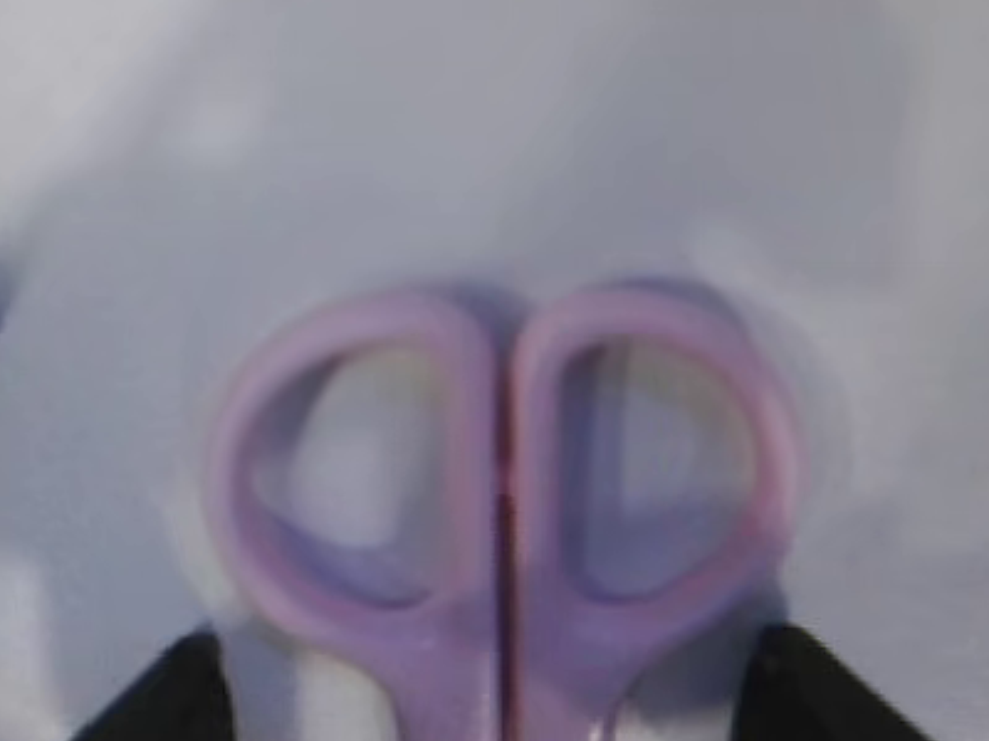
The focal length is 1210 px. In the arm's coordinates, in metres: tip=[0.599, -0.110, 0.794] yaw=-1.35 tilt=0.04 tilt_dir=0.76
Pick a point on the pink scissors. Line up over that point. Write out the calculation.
Pink scissors: at (508, 581)
Spot straight below the gripper: (478, 663)
Error right in the picture ~ 0.004 m
Error up in the picture ~ 0.011 m
Picture right, in the arm's axes = (cos(yaw), sin(yaw)) = (cos(-1.35), sin(-1.35)) = (0.219, -0.976)
Picture up, in the arm's axes = (-sin(yaw), cos(yaw)) = (0.976, 0.219)
Move = error right * picture right + error up * picture up = 0.004 * (0.219, -0.976) + 0.011 * (0.976, 0.219) = (0.012, -0.001) m
Goal = tip + move = (0.599, -0.110) + (0.012, -0.001) = (0.611, -0.111) m
Length of the move = sqrt(0.012**2 + (-0.001)**2) = 0.012 m
Already lined up (within 0.02 m)? 0.012 < 0.02, so yes
